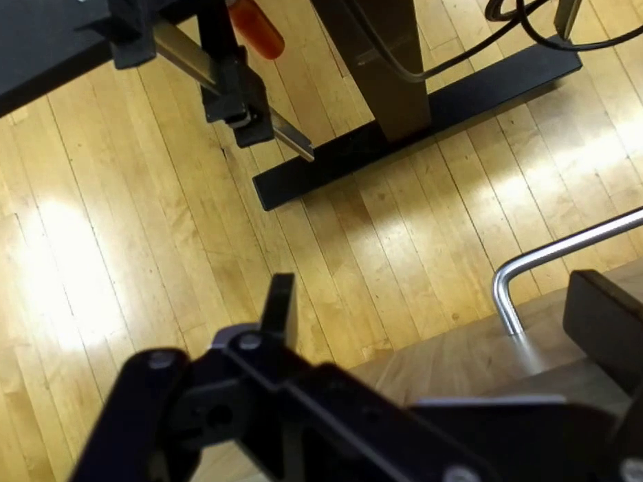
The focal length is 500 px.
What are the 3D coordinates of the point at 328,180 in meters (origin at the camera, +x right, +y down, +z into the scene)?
(0.013, -0.114, 0.940)

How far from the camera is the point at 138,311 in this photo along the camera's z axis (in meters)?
1.106

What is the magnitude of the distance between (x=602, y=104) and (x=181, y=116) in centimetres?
83.5

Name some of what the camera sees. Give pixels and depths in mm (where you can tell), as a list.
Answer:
- drawer handle (605,232)
- floor (194,266): 1075 mm

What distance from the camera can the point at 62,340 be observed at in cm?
115.3

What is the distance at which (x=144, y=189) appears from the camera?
1111mm

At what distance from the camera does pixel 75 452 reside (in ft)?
3.720

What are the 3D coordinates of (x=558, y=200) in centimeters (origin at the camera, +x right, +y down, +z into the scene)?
(43.0, -7.4, 89.8)

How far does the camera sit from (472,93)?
0.868 metres

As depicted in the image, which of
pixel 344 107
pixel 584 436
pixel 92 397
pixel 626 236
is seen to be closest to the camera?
pixel 584 436

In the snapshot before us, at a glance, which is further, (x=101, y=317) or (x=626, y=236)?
(x=101, y=317)

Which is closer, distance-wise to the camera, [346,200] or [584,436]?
[584,436]

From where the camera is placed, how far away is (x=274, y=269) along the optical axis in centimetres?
103.0

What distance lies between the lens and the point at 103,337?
112.7 centimetres

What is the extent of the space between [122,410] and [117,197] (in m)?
1.123

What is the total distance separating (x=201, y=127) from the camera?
108.1 centimetres

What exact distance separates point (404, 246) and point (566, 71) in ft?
1.350

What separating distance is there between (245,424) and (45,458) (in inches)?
50.47
